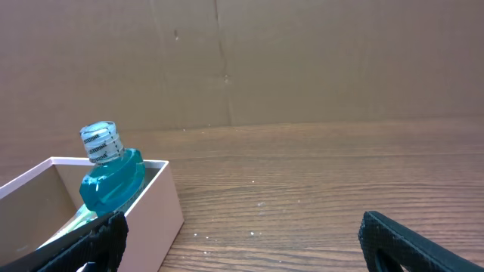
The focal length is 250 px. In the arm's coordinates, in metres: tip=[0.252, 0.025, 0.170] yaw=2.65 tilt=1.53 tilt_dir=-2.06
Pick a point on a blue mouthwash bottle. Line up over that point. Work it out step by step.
Blue mouthwash bottle: at (113, 184)
Going straight down, the gripper lands: below the image
Offset right in the image ≈ -0.130 m
Offset up in the image ≈ 0.122 m
Image right, in the arm's axes = (cos(yaw), sin(yaw)) = (cos(2.65), sin(2.65)) = (-0.882, 0.472)
Image up, in the arm's axes = (-sin(yaw), cos(yaw)) = (-0.472, -0.882)
Move = offset right · image right + offset up · image up = -0.130 · (-0.882, 0.472) + 0.122 · (-0.472, -0.882) = (0.057, -0.169) m
Goal = tip + move = (0.252, 0.025) + (0.057, -0.169) = (0.309, -0.144) m
Length of the move = √(0.057² + (-0.169)²) = 0.178 m
Already lined up (within 0.02 m)? 0.178 ≥ 0.02, so no
